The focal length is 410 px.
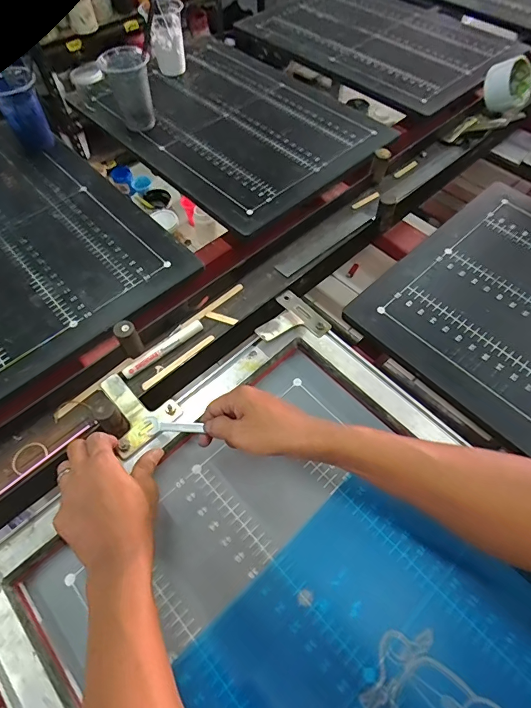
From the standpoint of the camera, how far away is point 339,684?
36.4 cm

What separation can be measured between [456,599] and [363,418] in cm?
19.7

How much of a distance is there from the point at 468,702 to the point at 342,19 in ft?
4.598

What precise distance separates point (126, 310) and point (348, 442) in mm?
388

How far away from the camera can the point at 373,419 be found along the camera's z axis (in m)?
0.491

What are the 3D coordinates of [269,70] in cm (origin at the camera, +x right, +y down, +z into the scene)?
(0.8, -66.6, 97.3)

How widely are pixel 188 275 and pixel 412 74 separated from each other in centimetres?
74.3

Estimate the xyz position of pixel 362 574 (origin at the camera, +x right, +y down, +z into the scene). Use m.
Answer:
(0.096, 0.218, 0.408)

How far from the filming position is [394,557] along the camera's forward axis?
0.415m

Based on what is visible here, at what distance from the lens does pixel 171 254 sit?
0.640 metres

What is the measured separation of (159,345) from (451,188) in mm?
694

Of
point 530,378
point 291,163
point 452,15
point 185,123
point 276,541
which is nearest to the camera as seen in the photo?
point 276,541

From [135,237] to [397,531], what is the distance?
56.0 centimetres

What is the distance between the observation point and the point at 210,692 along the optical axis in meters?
0.363

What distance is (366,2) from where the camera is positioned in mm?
1144

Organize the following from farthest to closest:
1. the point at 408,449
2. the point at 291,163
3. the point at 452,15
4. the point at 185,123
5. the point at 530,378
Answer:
the point at 452,15 > the point at 185,123 > the point at 291,163 > the point at 530,378 > the point at 408,449

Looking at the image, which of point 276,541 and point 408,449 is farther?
point 276,541

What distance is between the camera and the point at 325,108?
0.859 m

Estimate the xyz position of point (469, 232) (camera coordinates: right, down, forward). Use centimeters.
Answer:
(32.7, -19.5, 66.4)

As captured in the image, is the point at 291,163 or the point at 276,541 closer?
the point at 276,541

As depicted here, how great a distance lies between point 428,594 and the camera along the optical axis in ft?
1.309

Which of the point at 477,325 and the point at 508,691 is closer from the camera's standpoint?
the point at 508,691

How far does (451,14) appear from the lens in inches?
41.85
